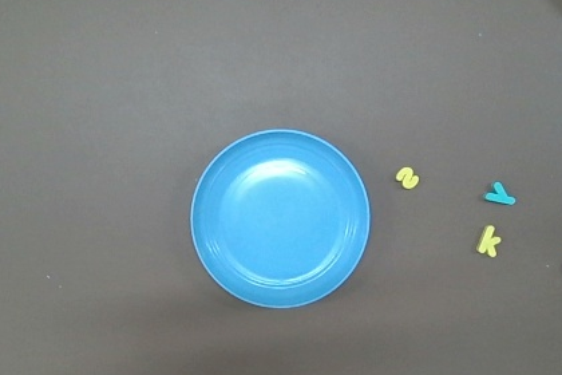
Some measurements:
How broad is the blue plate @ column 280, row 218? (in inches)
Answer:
My estimate is 7.8 in.
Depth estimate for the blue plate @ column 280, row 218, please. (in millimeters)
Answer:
I'd estimate 585 mm.
